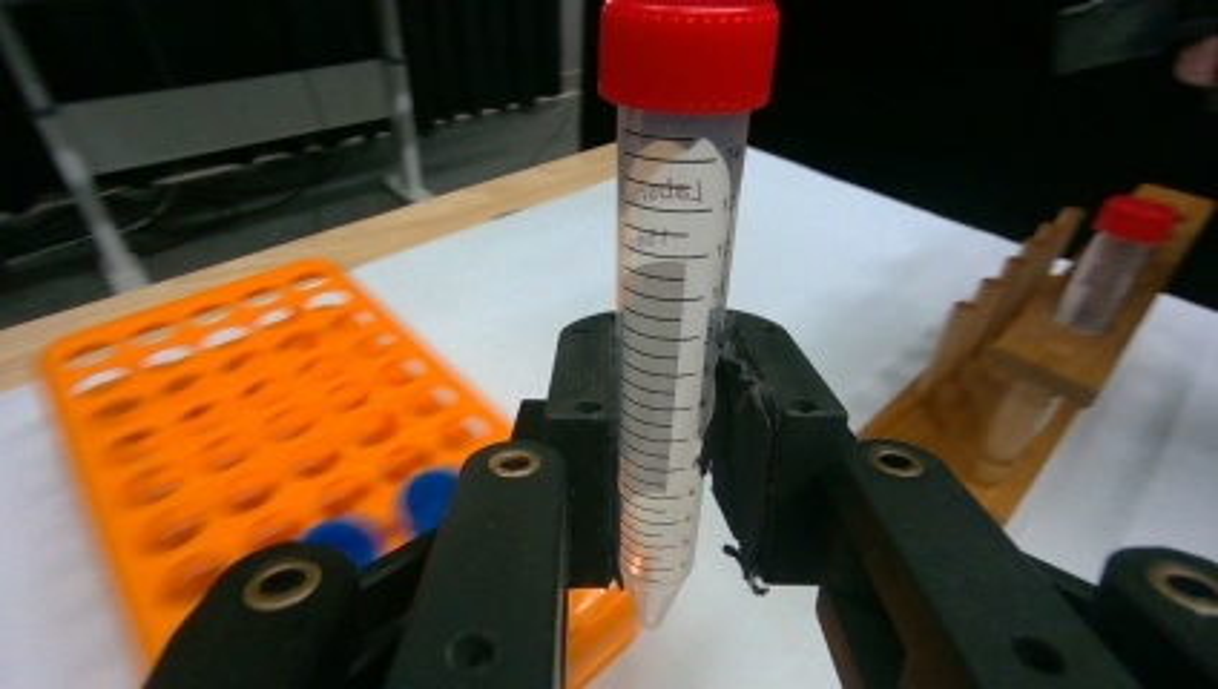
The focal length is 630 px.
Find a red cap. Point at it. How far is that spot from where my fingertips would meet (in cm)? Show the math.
Where the fingertips would meet: pixel (662, 386), depth ≈ 11.4 cm
Red cap: pixel (687, 50), depth ≈ 6.0 cm
Forward = object depth − fingertip depth = 6.0 − 11.4 = -5.4 cm
Right of the fingertips ≈ -0.2 cm
Down from the fingertips ≈ -3.6 cm
Straight-line distance = √(forward² + right² + down²) = √((-5.4)² + (-0.2)² + (-3.6)²) = 6.5 cm
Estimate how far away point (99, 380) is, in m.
0.246
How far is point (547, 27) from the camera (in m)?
2.440
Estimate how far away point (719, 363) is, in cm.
9.0
